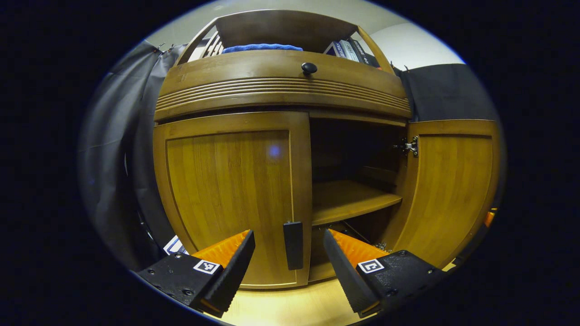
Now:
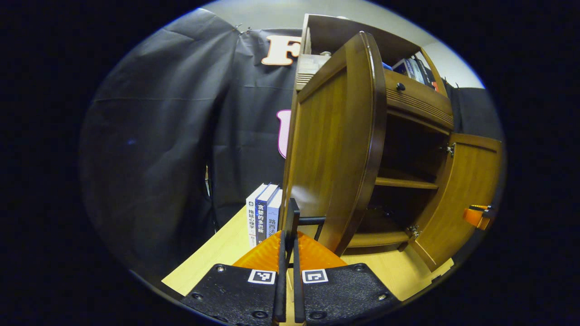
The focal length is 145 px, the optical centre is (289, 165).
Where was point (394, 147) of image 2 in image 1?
[332, 155]
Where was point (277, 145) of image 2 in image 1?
hidden
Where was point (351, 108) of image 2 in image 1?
moved
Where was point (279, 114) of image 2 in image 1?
hidden
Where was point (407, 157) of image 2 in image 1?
[352, 164]
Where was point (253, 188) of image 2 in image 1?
hidden
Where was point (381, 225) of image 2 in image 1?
hidden
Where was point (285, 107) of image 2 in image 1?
hidden
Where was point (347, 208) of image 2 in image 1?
on the gripper
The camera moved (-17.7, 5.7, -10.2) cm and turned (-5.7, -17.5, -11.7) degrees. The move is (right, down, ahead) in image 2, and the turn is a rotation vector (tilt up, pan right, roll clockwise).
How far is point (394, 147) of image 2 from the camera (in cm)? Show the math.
In image 1: (332, 155)
Lens distortion: too large to triangulate
Estimated depth ≈ 58.7 cm
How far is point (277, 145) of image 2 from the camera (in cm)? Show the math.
In image 1: hidden, so can't triangulate
Estimated depth ≈ 76.6 cm
